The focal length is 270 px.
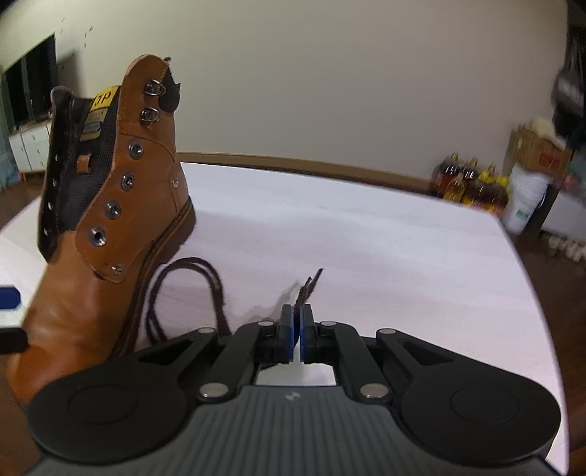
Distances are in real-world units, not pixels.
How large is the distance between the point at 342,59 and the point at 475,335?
5.205 feet

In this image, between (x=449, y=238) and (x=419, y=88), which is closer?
(x=449, y=238)

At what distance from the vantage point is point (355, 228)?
34.1 centimetres

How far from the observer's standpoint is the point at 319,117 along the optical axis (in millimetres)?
1558

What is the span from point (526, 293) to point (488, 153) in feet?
5.832

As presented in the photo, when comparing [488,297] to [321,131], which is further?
[321,131]

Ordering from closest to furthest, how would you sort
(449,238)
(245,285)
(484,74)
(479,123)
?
1. (245,285)
2. (449,238)
3. (484,74)
4. (479,123)

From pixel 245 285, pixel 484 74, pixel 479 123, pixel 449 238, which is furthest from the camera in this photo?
pixel 479 123

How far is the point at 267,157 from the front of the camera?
179.9 centimetres

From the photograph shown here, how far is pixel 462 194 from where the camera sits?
4.874ft

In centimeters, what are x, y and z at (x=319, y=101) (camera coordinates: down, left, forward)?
(-91.0, -14.3, 148.2)

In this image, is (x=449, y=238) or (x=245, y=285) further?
(x=449, y=238)

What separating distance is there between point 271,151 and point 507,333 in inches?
69.59

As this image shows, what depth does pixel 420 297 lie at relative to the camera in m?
0.266

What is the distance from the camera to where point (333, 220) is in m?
0.350

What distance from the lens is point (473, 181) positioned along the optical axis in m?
1.420

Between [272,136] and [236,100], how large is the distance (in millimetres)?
344

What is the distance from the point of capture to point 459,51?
3.512ft

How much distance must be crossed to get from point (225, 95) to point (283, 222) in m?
1.571

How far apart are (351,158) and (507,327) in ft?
5.456

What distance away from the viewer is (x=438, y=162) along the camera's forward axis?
1.629 meters

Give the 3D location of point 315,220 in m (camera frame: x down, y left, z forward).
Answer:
(-0.039, -0.025, 0.348)

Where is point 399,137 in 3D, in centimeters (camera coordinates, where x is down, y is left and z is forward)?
(-73.2, -66.6, 156.3)
